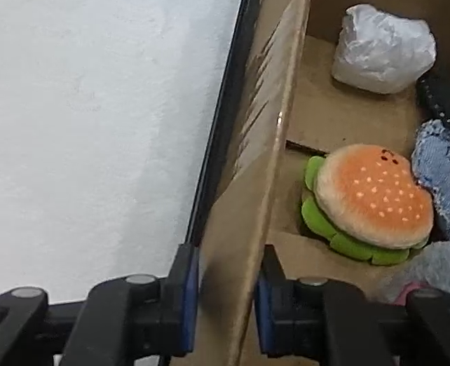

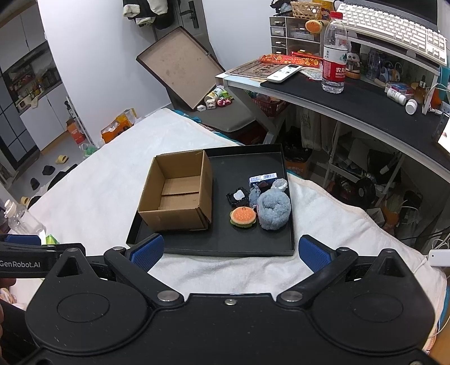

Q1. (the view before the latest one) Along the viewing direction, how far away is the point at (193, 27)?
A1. 25.9 cm

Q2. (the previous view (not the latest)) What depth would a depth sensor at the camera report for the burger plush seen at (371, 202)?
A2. 20.0 cm

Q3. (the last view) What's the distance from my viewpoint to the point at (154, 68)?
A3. 83.9 cm

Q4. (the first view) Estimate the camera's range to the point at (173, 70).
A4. 24.7 cm

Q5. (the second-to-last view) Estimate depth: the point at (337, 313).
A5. 9.1 cm

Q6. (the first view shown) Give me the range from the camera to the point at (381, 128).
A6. 24.3 cm

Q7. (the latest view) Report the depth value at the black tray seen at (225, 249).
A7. 45.7 cm

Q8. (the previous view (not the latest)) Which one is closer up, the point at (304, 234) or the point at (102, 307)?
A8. the point at (102, 307)

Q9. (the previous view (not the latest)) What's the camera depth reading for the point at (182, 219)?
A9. 22.2 cm

